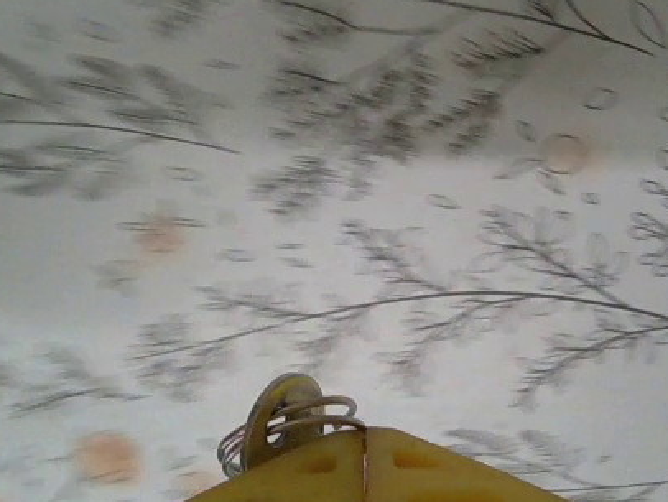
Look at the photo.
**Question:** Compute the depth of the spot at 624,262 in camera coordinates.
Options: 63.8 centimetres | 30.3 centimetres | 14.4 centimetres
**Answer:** 14.4 centimetres

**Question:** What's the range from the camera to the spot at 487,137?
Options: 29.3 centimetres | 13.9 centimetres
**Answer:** 13.9 centimetres

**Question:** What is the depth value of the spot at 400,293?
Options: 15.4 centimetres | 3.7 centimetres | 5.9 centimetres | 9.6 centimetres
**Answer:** 15.4 centimetres

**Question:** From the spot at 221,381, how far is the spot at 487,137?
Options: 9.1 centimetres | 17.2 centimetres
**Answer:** 9.1 centimetres

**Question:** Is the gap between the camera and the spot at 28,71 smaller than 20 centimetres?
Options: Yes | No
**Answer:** Yes

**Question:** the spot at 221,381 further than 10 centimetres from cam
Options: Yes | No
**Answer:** Yes

